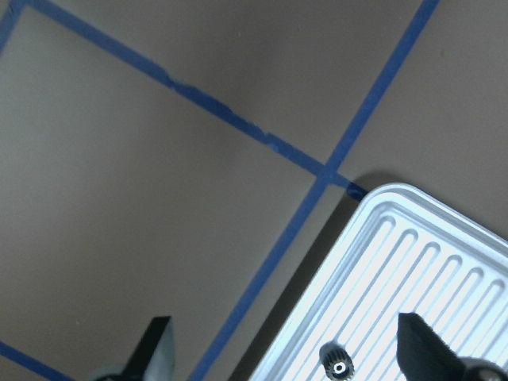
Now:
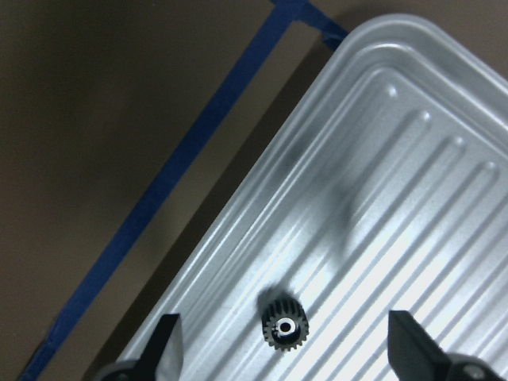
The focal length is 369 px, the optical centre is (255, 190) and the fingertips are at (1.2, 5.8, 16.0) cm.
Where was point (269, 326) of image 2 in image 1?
[330, 369]
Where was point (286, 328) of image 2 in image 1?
[340, 368]
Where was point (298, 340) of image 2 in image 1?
[348, 375]
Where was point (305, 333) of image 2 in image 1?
[352, 371]
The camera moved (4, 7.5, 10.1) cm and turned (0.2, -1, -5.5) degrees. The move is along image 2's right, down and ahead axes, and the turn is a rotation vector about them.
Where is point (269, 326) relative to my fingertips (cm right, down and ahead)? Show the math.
Match in image 1: (330, 369)
Lens distortion: small
Corrected for the turn = (330, 369) rotated by (-0.2, 1, 5.5) degrees = (319, 378)
Disparity in y = 378 - 326 = 52 px
Pixels from centre = 378 - 190 = 188 px
Depth = (focal length * move down - pixels from centre * move ahead) / disparity = (369 * 7.5 - 188 * 10.1) / 52 = (2767.5 - 1898.8) / 52 = 868.7 / 52 = 16.7 cm
Right of the camera = (x - centre x) * depth / focal length = (269 - 255) * 16.7 / 369 = 0.6 cm
Down from the camera = (y - centre y) * depth / focal length = (326 - 190) * 16.7 / 369 = 6.2 cm
Offset = (right, down, depth) - fingertips = (0.6, 6.2, 16.7) - (1.2, 5.8, 16.0) = (-0.6, 0.4, 0.7) cm
Between the fingers? maybe
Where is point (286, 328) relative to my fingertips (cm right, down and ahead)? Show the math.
Match in image 1: (340, 368)
Lens distortion: small
Corrected for the turn = (340, 368) rotated by (-0.2, 1, 5.5) degrees = (329, 378)
Disparity in y = 378 - 328 = 50 px
Pixels from centre = 378 - 190 = 188 px
Depth = (focal length * move down - pixels from centre * move ahead) / disparity = (369 * 7.5 - 188 * 10.1) / 50 = (2767.5 - 1898.8) / 50 = 868.7 / 50 = 17.4 cm
Right of the camera = (x - centre x) * depth / focal length = (286 - 255) * 17.4 / 369 = 1.5 cm
Down from the camera = (y - centre y) * depth / focal length = (328 - 190) * 17.4 / 369 = 6.5 cm
Offset = (right, down, depth) - fingertips = (1.5, 6.5, 17.4) - (1.2, 5.8, 16.0) = (0.3, 0.7, 1.4) cm
Between the fingers? maybe
